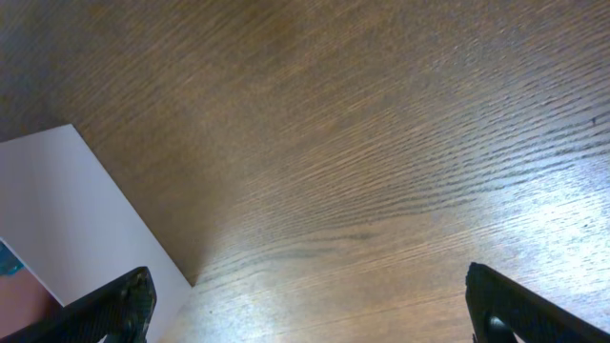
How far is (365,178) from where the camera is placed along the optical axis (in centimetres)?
22.3

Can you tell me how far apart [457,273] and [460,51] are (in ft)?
0.54

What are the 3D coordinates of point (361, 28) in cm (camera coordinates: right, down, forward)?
(3.6, -8.6, 18.5)

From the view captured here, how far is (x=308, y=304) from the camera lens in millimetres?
287

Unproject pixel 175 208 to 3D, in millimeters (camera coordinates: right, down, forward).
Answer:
(-113, 34, 277)

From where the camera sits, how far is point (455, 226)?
0.730ft

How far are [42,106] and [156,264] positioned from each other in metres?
0.17

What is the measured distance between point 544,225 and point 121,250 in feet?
1.06

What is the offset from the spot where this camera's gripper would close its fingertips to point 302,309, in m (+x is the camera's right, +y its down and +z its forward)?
(0.001, 0.096, 0.196)

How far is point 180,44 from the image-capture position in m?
0.22

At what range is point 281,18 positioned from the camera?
194 millimetres

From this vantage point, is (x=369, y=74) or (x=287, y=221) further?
(x=287, y=221)

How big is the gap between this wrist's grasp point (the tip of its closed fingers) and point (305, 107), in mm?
142

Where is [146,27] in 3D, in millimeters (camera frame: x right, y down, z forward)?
(-110, -101, 217)

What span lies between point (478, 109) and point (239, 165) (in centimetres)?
17.0

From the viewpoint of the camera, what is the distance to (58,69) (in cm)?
24.7

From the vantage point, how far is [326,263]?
0.26 metres

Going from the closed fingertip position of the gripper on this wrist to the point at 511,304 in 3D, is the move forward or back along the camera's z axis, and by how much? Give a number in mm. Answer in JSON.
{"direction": "back", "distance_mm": 21}

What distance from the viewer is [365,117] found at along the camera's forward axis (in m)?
0.21

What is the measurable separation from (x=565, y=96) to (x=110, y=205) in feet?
1.12

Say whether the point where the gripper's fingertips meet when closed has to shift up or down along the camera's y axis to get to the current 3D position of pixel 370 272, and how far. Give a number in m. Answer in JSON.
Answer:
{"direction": "down", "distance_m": 0.049}

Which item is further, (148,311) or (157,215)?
(157,215)

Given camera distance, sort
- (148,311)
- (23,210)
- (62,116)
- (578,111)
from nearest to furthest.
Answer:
(148,311), (578,111), (23,210), (62,116)

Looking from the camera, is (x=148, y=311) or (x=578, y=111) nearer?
(x=148, y=311)

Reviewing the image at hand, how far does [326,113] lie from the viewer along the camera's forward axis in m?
0.21

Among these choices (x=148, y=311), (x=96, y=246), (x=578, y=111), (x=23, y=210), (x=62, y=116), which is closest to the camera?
(x=148, y=311)

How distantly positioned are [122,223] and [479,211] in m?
0.29
